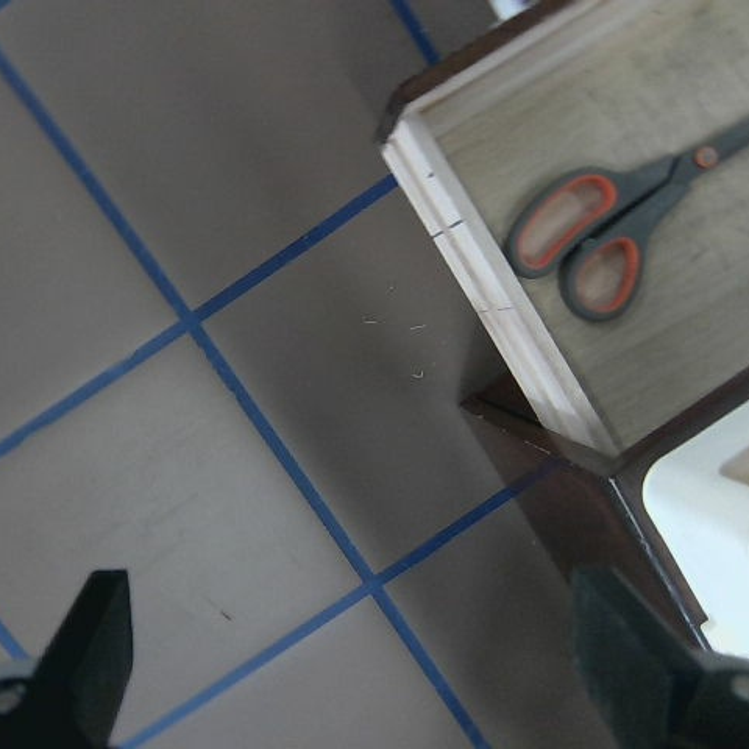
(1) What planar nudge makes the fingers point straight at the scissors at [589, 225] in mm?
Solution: right: 149 millimetres; up: 114 millimetres
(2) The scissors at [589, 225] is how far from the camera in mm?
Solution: about 389 millimetres
